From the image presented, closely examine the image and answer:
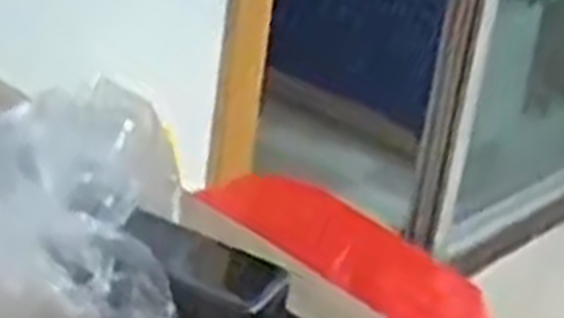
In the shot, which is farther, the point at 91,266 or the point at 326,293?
the point at 326,293

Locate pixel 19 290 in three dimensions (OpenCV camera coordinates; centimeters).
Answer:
(-13.5, 6.7, 64.2)

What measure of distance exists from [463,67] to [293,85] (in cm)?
33.2

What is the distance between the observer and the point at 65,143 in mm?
673

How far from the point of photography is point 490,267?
2.41 metres

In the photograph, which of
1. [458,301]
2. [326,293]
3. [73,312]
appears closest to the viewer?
[73,312]

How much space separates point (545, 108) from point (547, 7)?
23.8cm

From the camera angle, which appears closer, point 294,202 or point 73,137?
point 73,137

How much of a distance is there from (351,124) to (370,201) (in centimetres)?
17.0

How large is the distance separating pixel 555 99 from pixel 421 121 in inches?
10.10

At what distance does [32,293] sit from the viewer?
2.115ft

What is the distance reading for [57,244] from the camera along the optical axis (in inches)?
26.16

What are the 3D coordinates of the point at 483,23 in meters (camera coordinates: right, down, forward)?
(0.366, -0.247, 2.314)

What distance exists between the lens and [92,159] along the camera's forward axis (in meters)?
0.67

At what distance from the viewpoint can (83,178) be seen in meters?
0.65

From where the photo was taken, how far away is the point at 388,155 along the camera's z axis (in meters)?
2.52

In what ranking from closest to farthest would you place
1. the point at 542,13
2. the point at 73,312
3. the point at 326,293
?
the point at 73,312 → the point at 326,293 → the point at 542,13

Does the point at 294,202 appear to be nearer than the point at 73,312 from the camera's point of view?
No

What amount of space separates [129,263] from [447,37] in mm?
1756

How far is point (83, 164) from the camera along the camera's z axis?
655 millimetres

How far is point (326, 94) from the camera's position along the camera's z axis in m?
2.49

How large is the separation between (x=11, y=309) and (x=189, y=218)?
13.1 cm

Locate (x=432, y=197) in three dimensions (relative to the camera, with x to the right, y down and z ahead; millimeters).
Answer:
(304, 78, 2589)
